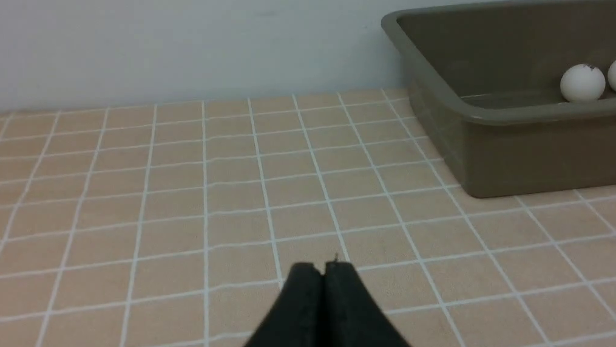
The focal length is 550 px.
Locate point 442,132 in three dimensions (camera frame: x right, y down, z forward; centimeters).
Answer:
(10.8, -3.3, 43.8)

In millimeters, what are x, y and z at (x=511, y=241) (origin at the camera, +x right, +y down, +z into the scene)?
(142, 47, 382)

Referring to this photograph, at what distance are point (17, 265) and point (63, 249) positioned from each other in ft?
0.096

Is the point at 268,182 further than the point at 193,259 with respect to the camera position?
Yes

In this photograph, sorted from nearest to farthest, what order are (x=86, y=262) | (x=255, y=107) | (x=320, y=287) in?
(x=320, y=287) → (x=86, y=262) → (x=255, y=107)

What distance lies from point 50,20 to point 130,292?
31.1 centimetres

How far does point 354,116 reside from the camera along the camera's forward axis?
543 mm

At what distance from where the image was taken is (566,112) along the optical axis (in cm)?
35.0

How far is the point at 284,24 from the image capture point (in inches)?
21.86

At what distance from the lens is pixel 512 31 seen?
543 millimetres

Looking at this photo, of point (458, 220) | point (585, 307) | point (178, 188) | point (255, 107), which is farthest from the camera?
point (255, 107)

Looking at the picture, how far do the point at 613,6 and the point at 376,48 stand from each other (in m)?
0.238

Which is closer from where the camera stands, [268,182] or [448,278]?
[448,278]

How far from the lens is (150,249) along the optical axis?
38.2 centimetres

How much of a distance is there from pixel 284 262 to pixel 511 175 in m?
0.179

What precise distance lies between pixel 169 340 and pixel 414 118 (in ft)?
1.058

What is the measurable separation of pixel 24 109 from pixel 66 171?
151mm

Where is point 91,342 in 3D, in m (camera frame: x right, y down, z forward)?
(-0.123, 0.096, 0.316)

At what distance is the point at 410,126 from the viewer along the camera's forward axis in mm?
525

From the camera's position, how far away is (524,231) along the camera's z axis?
39.1 centimetres

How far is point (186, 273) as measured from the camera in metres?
0.362

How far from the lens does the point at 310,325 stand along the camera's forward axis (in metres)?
0.089

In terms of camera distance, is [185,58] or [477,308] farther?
[185,58]
